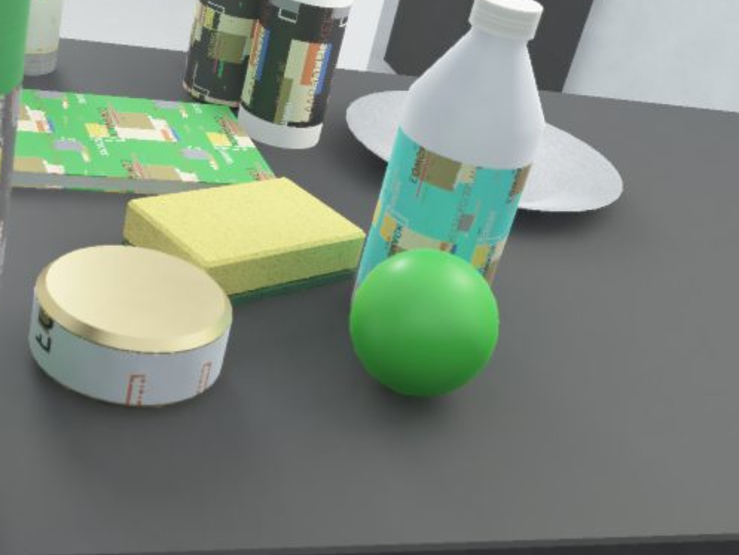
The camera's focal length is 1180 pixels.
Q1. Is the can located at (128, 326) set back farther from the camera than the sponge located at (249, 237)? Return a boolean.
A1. false

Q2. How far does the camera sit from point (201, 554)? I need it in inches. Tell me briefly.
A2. The camera sees point (201, 554) at a depth of 16.4 inches.

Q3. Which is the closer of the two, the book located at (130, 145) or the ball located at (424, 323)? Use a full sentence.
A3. Measured from the camera, the closer of the book located at (130, 145) and the ball located at (424, 323) is the ball.

